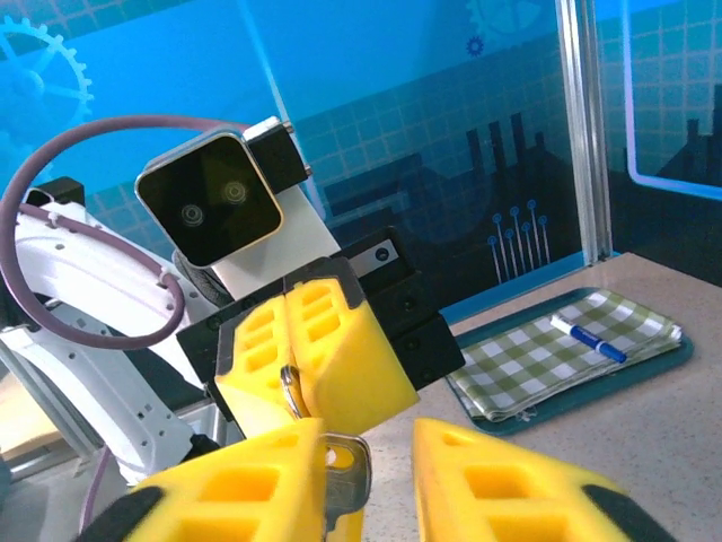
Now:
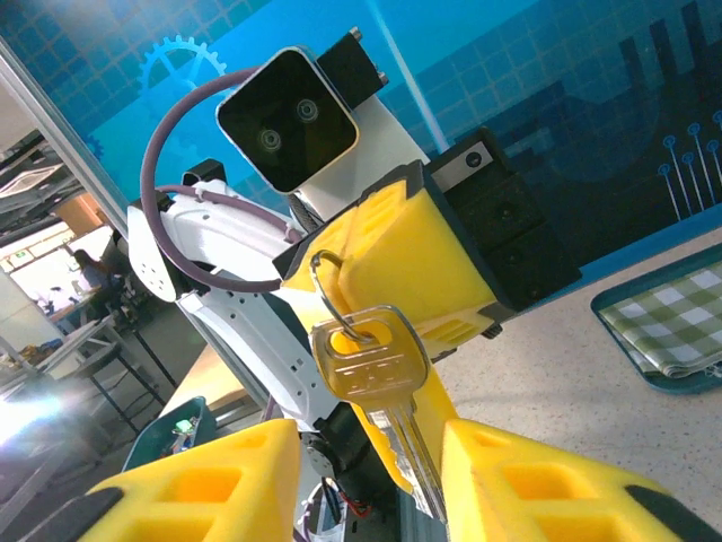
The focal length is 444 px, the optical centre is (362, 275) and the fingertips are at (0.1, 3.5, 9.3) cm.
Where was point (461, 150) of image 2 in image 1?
[371, 245]
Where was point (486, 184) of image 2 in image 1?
[392, 278]
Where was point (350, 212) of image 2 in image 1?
[277, 301]
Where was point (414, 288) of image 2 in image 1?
[363, 397]
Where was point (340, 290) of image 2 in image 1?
[304, 404]
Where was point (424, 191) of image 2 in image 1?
[366, 302]
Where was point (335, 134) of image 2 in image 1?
[259, 218]
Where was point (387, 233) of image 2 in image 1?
[342, 347]
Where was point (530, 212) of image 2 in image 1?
[428, 306]
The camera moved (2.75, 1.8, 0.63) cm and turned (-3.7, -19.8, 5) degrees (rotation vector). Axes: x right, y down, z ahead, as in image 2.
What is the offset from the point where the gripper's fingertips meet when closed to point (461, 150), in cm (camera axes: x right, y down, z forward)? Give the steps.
In image 1: (371, 245)
Lens distortion: small
With the camera's turn undone = (371, 245) rotated by (3.7, 19.8, -5) degrees = (528, 205)
Parallax in x = 528 − 461 = 67 px
Pixels from centre = 528 − 362 = 166 px
Depth = (focal length × move right − pixels from centre × move ahead) / parallax = (444 × 2.75 − 166 × 0.63) / 67 = (1221 − 104.58) / 67 = 1116.42 / 67 = 16.7 cm
Right of the camera = (x − centre x) × depth / focal length = (461 − 362) × 16.7 / 444 = 3.7 cm
Down from the camera = (y − centre y) × depth / focal length = (150 − 275) × 16.7 / 444 = -4.7 cm
From the fingertips = (right, down, depth) − fingertips = (3.7, -4.7, 16.7) − (0.1, 3.5, 9.3) = (3.6, -8.2, 7.4) cm
Would closing now pinch that exact spot? no
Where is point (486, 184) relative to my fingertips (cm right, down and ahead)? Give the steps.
In image 1: (392, 278)
Lens distortion: small
With the camera's turn undone = (392, 278) rotated by (3.7, 19.8, -5) degrees = (555, 238)
Parallax in x = 555 − 486 = 69 px
Pixels from centre = 555 − 362 = 193 px
Depth = (focal length × move right − pixels from centre × move ahead) / parallax = (444 × 2.75 − 193 × 0.63) / 69 = (1221 − 121.59) / 69 = 1099.41 / 69 = 15.9 cm
Right of the camera = (x − centre x) × depth / focal length = (486 − 362) × 15.9 / 444 = 4.4 cm
Down from the camera = (y − centre y) × depth / focal length = (184 − 275) × 15.9 / 444 = -3.3 cm
From the fingertips = (right, down, depth) − fingertips = (4.4, -3.3, 15.9) − (0.1, 3.5, 9.3) = (4.3, -6.8, 6.6) cm
Would closing now pinch that exact spot? no
